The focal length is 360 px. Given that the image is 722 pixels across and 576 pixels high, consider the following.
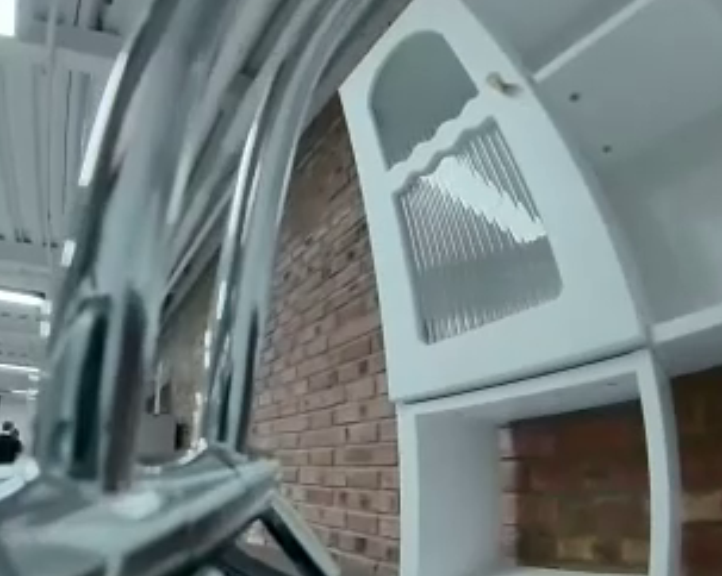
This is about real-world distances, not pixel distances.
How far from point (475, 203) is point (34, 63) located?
175.9 cm

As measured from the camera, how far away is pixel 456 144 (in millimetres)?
503

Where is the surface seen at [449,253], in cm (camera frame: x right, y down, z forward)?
(10.9, -4.3, 47.9)

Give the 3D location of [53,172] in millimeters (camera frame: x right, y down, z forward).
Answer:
(-1822, -860, 1726)

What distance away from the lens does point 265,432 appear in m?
1.263

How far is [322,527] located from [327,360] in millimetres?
502

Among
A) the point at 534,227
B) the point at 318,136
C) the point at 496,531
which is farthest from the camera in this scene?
the point at 318,136

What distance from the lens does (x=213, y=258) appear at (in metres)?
2.253

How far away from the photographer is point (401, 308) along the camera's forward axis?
50.9 cm

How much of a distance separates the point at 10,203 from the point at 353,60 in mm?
2411

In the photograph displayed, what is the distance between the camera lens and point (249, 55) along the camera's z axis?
1.520m

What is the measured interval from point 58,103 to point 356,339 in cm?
190.5

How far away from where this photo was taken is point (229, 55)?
1.181 metres

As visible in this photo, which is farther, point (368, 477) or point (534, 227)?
point (368, 477)

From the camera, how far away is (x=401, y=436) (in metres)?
0.465

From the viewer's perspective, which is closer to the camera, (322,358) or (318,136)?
(322,358)

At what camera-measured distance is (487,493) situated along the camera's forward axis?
20.51 inches

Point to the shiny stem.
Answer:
[132,241]
